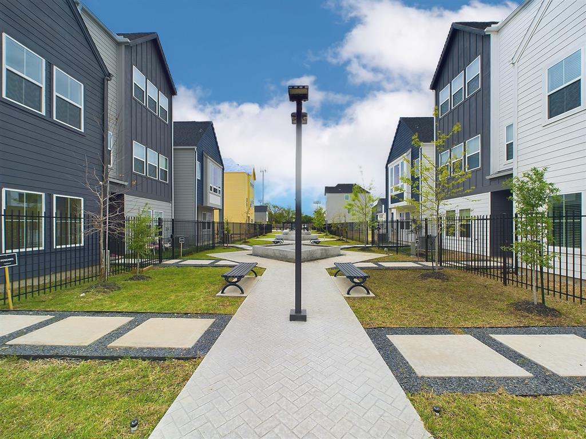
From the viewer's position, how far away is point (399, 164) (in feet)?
77.5

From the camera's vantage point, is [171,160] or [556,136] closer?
[556,136]

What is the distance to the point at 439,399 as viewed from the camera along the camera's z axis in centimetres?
285

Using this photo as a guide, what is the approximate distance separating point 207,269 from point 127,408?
325 inches

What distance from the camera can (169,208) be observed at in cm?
1847

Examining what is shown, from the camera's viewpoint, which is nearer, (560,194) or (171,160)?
(560,194)

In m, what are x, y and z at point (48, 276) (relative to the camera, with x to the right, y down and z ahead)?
(-8.44, 1.97, 8.90)

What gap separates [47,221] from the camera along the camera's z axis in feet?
29.7

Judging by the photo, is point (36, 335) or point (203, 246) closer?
point (36, 335)

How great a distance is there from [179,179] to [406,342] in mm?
20522

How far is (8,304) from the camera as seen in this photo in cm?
596

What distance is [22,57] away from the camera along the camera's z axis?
8.30 meters

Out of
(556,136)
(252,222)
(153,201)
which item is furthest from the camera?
(252,222)

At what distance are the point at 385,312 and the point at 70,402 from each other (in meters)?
5.32

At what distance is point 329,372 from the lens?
3287mm

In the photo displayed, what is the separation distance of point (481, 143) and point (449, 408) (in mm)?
14933

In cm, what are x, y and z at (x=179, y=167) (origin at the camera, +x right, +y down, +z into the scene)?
(-911, -420, 2067)

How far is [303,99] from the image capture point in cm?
518

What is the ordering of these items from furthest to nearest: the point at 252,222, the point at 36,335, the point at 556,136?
1. the point at 252,222
2. the point at 556,136
3. the point at 36,335

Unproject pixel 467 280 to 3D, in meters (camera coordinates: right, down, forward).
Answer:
(5.95, 2.10, 8.78)

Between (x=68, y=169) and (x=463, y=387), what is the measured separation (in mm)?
13289

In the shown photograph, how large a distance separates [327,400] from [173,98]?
22.1 meters

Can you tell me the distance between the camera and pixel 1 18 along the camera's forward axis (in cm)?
766
